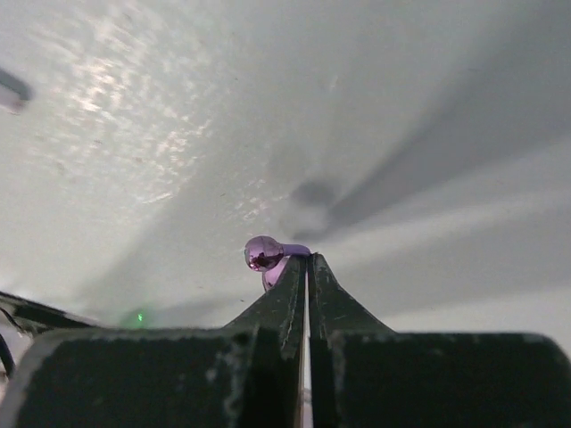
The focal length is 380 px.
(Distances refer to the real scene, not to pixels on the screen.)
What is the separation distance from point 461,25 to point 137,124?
93mm

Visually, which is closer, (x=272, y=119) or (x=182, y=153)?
(x=272, y=119)

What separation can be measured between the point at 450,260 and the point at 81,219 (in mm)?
167

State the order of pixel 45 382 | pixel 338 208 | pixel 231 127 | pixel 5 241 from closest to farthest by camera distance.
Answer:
pixel 45 382 < pixel 231 127 < pixel 338 208 < pixel 5 241

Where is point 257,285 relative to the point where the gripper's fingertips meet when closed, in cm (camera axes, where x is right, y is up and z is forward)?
(-2.4, -2.3, 6.8)

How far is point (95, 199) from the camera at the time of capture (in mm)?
165

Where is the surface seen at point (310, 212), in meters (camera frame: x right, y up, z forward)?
(0.009, 0.001, 0.144)

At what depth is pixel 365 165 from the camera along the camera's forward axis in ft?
0.382

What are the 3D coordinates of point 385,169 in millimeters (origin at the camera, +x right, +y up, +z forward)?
(31, 14, 116)

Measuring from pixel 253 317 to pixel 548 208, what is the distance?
0.325 feet

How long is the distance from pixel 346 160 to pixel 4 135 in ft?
0.389

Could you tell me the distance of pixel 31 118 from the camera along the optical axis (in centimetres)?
12.8

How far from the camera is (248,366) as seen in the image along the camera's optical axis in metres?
0.033

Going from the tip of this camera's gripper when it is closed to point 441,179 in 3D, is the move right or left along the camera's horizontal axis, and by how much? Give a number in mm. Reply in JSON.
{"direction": "right", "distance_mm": 39}

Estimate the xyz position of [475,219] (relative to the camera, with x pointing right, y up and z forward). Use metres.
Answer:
(0.066, -0.002, 0.129)

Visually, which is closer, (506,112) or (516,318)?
(506,112)

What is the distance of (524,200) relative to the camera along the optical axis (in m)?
0.115

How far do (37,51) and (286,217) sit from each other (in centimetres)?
9.1

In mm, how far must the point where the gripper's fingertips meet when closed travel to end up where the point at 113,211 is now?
89

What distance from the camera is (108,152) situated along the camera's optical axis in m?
0.136

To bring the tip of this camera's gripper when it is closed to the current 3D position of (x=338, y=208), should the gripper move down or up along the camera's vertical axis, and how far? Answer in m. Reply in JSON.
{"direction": "up", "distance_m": 0.020}

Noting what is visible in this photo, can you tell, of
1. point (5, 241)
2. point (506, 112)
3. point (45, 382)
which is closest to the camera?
point (45, 382)

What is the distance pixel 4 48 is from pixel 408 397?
127mm

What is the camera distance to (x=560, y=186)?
0.353 ft

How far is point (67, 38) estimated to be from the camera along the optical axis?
0.322ft

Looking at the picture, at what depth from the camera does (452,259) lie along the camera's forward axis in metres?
0.153

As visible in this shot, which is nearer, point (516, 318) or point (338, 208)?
point (338, 208)
